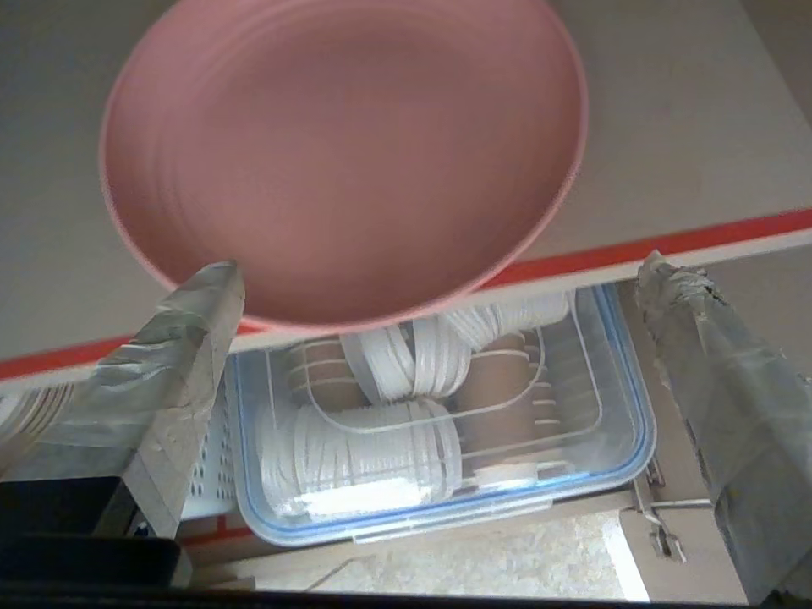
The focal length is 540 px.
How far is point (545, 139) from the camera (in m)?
0.224
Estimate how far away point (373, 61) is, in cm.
27.2
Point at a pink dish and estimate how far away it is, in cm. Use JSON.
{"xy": [341, 146], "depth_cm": 25.4}
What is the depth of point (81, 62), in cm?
28.8
